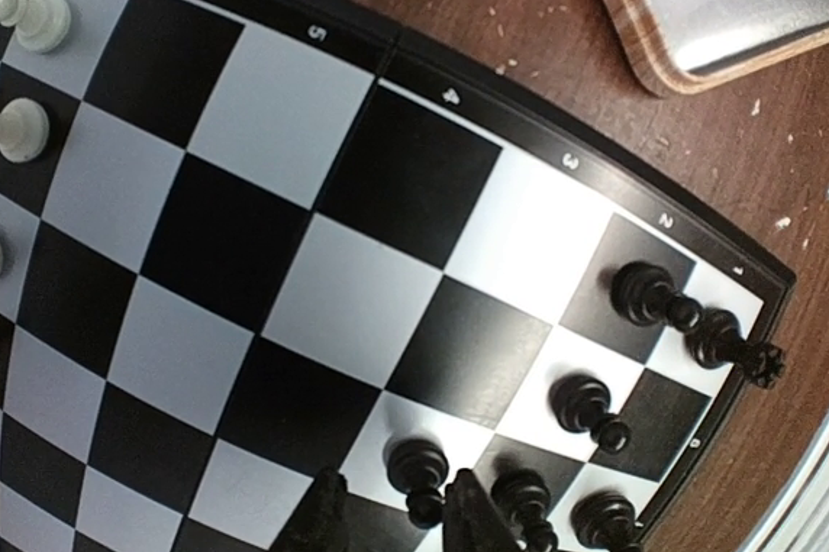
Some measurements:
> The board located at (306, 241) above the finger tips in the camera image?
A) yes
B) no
A) yes
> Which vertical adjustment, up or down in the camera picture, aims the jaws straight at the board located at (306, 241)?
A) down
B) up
B) up
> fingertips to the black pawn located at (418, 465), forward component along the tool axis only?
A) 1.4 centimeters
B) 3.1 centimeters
A) 1.4 centimeters
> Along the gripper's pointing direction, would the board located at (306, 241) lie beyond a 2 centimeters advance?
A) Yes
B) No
A) Yes
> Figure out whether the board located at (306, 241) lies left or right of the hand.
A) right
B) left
B) left
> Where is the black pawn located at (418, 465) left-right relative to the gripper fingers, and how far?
right by 0.5 centimeters
